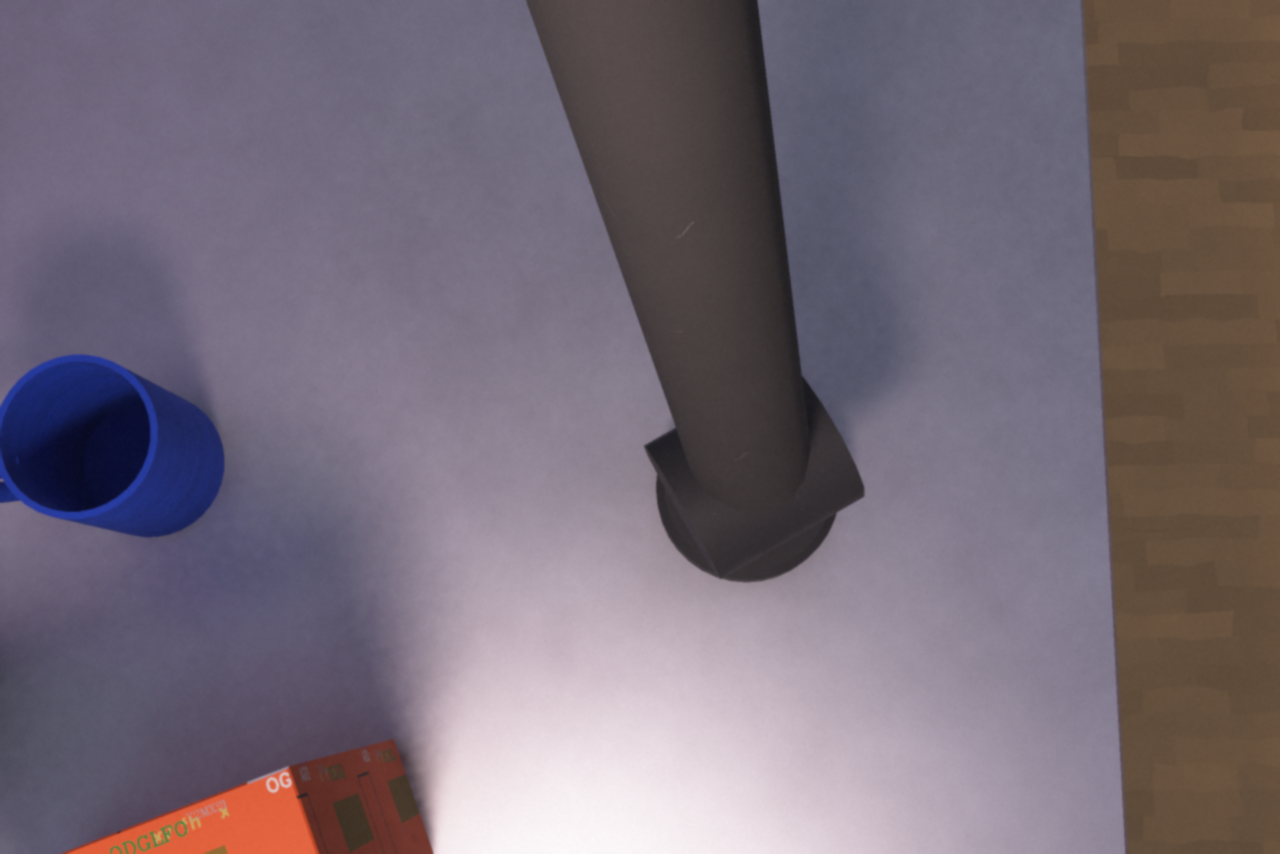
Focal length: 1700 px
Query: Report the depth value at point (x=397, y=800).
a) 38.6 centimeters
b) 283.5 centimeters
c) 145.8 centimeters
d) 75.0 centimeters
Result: d
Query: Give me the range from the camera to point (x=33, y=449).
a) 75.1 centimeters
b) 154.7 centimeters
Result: a
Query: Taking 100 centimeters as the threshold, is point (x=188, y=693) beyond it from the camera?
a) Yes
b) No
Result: b
